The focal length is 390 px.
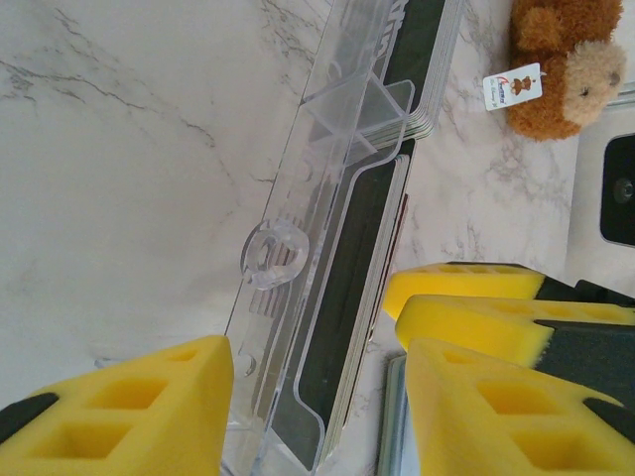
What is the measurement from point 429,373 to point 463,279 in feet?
0.276

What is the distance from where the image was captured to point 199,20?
166 millimetres

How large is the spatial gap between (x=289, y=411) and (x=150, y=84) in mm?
132

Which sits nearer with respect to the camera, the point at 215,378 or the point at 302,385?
the point at 215,378

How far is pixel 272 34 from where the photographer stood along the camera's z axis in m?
0.194

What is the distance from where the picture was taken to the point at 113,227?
14.7 centimetres

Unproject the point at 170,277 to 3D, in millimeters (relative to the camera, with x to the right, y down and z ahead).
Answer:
(-62, 17, 164)

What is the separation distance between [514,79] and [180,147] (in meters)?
0.343

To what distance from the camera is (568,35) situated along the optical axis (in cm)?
37.1

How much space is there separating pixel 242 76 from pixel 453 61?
0.740 feet

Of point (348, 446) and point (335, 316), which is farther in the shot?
point (348, 446)

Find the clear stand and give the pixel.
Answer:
[298, 228]

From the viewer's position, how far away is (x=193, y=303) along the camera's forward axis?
17.2 centimetres

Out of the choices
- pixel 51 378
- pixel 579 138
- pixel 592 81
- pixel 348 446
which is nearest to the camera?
pixel 51 378

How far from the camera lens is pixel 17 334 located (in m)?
0.127

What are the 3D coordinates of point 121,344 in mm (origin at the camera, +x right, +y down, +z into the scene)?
(-76, 42, 151)

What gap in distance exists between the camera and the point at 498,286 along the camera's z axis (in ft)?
0.502

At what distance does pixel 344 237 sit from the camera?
0.382 feet
